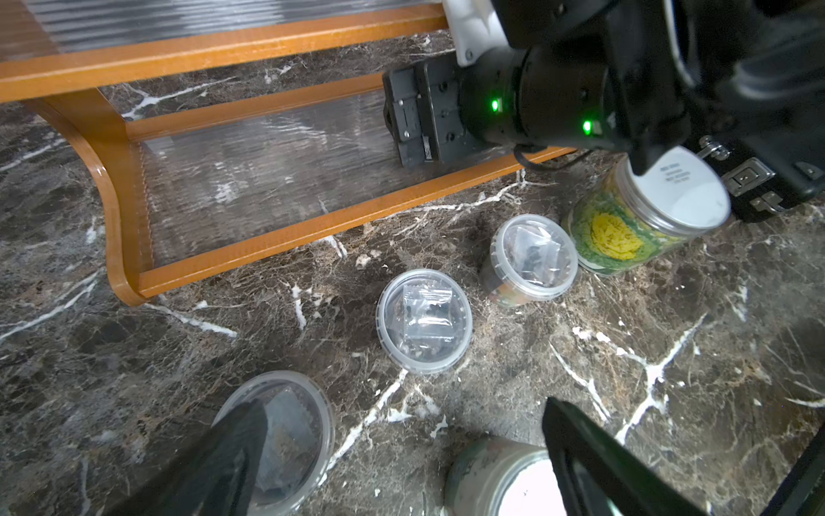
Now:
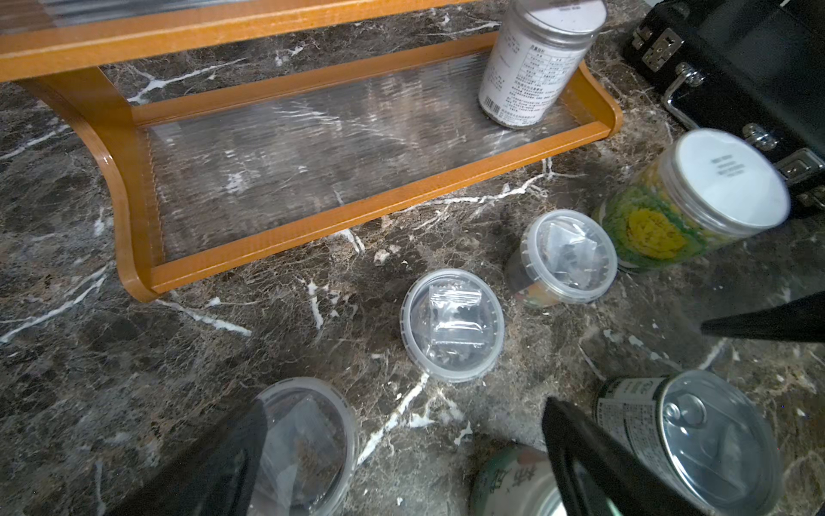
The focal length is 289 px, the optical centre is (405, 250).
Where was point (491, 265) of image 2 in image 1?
[467, 268]
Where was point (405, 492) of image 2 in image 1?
[382, 483]
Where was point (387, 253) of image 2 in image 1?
[368, 257]
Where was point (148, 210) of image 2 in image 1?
[139, 219]
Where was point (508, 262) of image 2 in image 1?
[483, 265]
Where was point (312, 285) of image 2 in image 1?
[296, 288]
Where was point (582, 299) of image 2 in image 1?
[547, 297]
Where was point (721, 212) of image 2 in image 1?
[668, 214]
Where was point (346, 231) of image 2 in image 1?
[329, 237]
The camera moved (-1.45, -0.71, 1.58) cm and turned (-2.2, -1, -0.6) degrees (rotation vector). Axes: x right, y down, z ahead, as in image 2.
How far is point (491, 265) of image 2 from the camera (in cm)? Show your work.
Match in image 1: (467, 268)
Lens distortion: small
With the camera's turn undone = (467, 268) rotated by (2.2, 1, 0.6) degrees = (472, 258)
Disparity in x = 472 - 491 = -19 px
Pixels from centre = 472 - 405 = 67 px
Depth = (focal length * move right - pixels from centre * move ahead) / disparity = (289 * (-1.45) - 67 * 1.58) / (-19) = (-419.05 - 105.86) / (-19) = -524.91 / (-19) = 27.6 cm
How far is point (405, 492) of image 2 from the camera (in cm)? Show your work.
Match in image 1: (382, 483)
Lens distortion: small, but non-square pixels can throw off triangulation
Estimated depth ≈ 20.5 cm
